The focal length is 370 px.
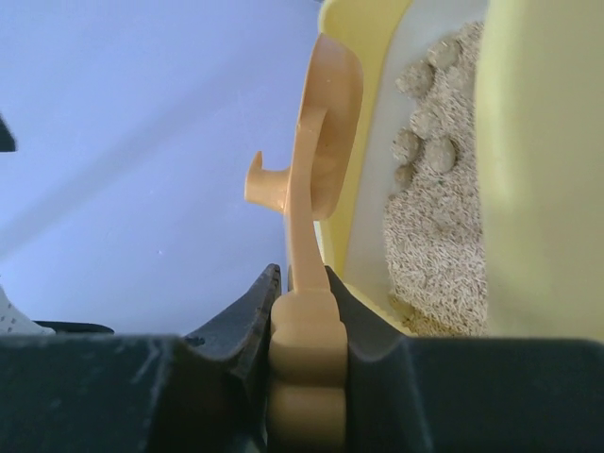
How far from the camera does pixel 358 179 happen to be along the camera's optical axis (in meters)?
0.369

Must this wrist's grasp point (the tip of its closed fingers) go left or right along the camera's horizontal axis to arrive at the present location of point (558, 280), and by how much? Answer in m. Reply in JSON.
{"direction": "right", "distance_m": 0.087}

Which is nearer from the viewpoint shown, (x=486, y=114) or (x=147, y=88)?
(x=486, y=114)

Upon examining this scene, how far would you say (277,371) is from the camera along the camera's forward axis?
0.262 ft

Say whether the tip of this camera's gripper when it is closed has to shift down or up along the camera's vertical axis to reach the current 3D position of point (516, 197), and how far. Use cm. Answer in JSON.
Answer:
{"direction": "up", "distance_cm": 2.8}

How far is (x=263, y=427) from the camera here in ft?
0.250

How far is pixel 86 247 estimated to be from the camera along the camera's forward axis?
0.783 metres

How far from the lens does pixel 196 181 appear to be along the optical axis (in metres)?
0.831

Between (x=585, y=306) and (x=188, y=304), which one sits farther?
(x=188, y=304)

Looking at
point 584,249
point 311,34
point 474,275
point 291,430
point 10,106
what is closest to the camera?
point 291,430

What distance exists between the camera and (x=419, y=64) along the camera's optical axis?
353 millimetres

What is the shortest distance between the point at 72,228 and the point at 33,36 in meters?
0.389

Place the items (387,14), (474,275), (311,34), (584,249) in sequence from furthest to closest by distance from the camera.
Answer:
1. (311,34)
2. (387,14)
3. (474,275)
4. (584,249)

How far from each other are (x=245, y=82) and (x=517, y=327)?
2.734 ft

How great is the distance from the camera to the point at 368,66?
352mm

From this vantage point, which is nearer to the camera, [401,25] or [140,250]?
[401,25]

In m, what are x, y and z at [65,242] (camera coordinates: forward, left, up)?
(0.772, 0.505, -0.027)

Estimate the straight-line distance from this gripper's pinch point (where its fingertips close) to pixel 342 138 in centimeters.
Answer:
6.9

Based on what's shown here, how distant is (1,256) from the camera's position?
2.438ft

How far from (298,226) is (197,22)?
0.852 m

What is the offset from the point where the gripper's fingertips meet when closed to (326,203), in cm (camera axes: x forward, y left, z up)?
(2.1, -1.2, 3.0)

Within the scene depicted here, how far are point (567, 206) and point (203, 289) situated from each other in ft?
2.668

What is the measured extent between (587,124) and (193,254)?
2.643 ft

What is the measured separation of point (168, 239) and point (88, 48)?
16.81 inches

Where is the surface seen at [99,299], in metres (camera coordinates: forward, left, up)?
(0.800, 0.448, -0.155)

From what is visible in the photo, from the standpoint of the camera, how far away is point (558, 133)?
0.390 ft

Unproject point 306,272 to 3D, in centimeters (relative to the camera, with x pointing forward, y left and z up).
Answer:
(10.7, -0.1, -1.2)
